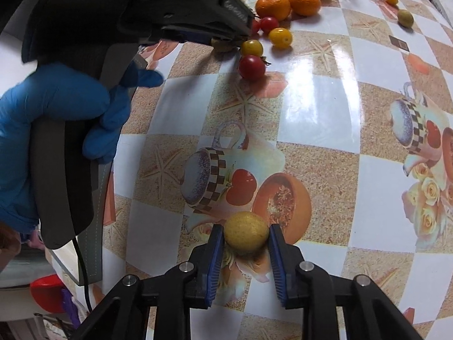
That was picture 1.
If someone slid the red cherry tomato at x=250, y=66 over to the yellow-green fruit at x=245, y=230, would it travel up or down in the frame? Down
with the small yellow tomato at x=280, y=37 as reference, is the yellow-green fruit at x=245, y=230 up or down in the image Down
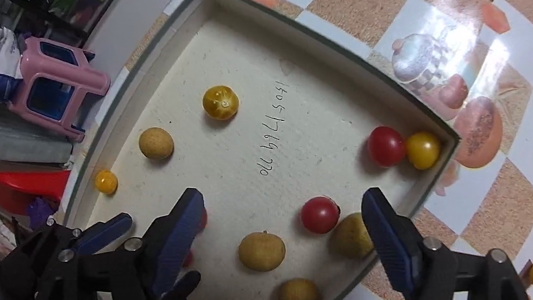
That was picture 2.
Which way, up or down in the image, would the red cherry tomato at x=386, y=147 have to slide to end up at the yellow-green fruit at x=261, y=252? Down
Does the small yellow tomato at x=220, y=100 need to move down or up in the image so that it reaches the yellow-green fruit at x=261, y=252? Down
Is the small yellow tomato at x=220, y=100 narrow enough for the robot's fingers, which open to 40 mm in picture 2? Yes
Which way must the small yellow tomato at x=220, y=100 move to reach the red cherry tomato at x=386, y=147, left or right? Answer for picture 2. Right
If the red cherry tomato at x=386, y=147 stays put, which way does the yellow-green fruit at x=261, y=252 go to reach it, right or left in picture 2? Right
